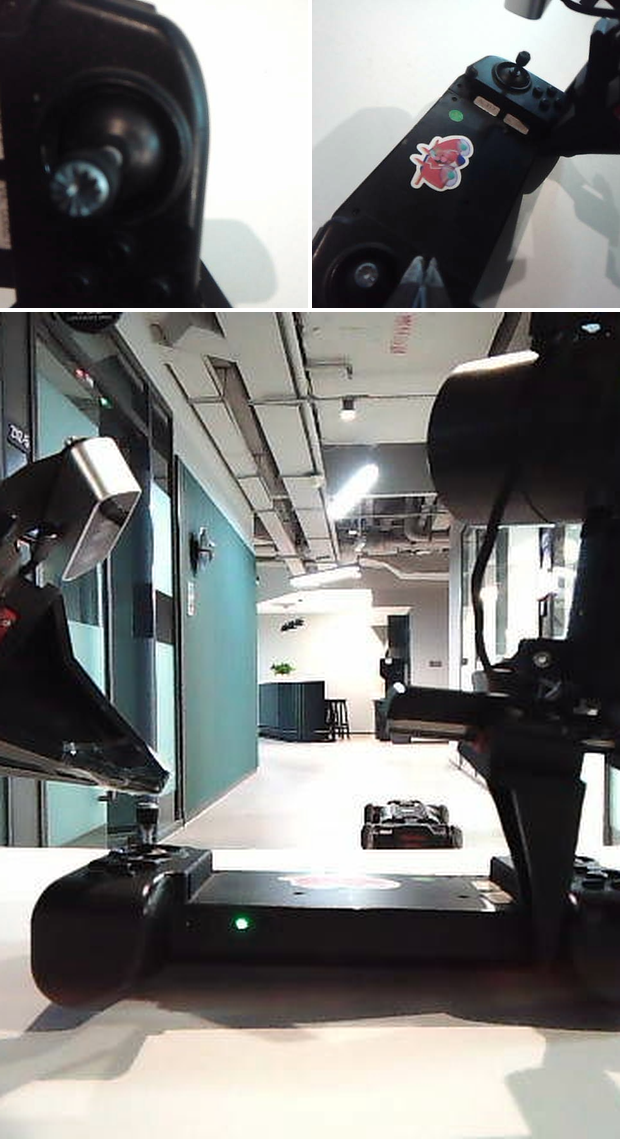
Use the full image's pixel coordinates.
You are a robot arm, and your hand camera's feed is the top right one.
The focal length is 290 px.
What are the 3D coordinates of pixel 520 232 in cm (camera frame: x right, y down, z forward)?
(3.8, 5.5, 20.6)

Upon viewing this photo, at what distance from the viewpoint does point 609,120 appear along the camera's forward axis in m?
0.159

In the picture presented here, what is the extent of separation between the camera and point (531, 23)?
1.129ft

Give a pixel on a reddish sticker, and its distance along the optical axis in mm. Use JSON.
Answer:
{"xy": [441, 161], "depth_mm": 170}

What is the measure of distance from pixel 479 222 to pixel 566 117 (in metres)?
0.089

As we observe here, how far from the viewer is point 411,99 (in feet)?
0.753

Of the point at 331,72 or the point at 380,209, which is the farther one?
the point at 331,72

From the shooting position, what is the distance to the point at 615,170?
27.3cm

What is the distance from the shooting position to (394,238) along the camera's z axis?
134 mm

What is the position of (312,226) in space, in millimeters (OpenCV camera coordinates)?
(-86, 41, 161)

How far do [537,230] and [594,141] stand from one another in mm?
77

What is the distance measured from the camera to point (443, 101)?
0.649 feet

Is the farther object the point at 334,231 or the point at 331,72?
the point at 331,72

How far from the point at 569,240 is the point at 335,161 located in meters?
0.172

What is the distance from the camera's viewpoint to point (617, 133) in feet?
0.517

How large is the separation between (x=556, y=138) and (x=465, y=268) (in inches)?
4.10

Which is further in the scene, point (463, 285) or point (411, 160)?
point (411, 160)

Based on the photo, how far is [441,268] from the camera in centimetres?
13.5
